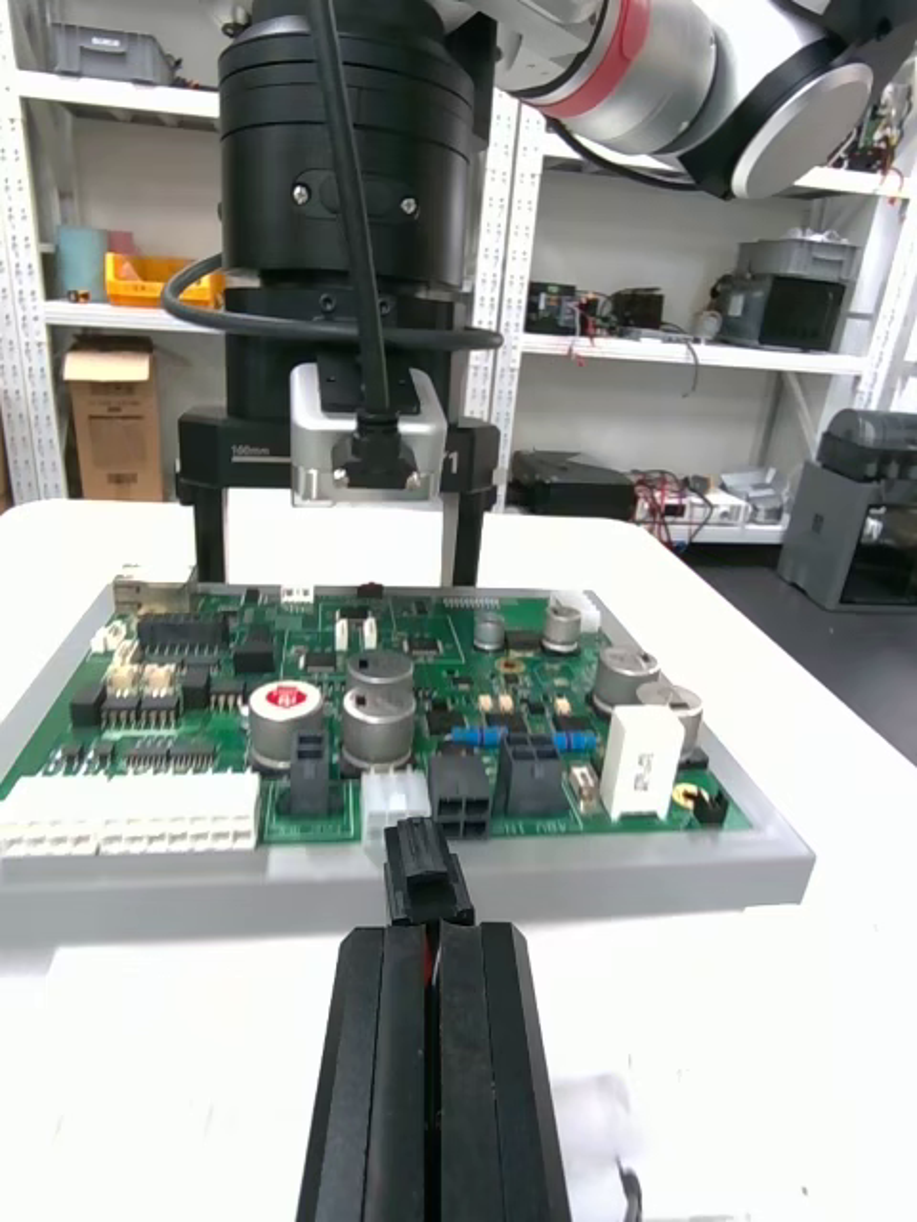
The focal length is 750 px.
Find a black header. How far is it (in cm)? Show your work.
Pixel: (459, 787)
Edge pixels: (459, 749), (459, 837)
Span in the image = 837 − 749 = 88 px
Physical span ≈ 2.0 cm
Distance from the camera = focal length × physical span ÷ span in the image = 750 × 2.0 ÷ 88 = 17.0 cm
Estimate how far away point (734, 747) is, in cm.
49.2
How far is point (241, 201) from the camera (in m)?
0.25
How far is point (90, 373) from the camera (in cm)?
223.4
